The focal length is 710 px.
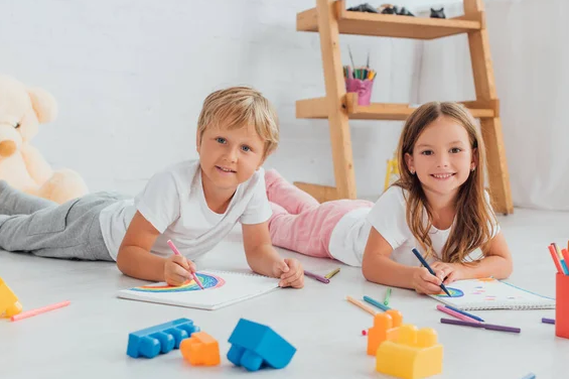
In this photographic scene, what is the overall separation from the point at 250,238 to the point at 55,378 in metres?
0.65

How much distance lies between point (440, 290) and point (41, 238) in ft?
2.73

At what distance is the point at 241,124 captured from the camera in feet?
3.88

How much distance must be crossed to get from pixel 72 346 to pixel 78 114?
60.2 inches

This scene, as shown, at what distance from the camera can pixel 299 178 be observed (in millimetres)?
2822

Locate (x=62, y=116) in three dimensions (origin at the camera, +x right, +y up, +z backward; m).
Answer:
(-0.69, 0.23, -2.22)

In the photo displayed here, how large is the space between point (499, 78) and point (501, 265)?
1767 millimetres

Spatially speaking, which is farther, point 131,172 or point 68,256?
point 131,172

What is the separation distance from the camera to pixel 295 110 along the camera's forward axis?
2742mm

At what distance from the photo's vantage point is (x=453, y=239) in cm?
129

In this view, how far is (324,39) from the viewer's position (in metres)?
2.44

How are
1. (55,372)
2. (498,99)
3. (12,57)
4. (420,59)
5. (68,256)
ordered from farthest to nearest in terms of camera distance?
(420,59)
(498,99)
(12,57)
(68,256)
(55,372)

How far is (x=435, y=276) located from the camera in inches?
44.9

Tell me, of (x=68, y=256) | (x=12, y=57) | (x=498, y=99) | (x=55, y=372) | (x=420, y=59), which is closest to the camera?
(x=55, y=372)

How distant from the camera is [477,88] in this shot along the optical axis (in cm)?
274

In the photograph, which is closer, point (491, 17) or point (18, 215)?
point (18, 215)

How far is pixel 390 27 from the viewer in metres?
2.64

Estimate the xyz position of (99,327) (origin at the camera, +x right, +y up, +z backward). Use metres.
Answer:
(-0.24, -0.18, -0.93)

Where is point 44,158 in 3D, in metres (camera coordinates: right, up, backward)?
(-0.74, 0.09, -2.19)

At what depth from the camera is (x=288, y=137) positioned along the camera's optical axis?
279 centimetres

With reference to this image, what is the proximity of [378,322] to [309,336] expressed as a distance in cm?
12

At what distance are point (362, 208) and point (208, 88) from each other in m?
1.14

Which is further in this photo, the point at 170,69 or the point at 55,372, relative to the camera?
the point at 170,69
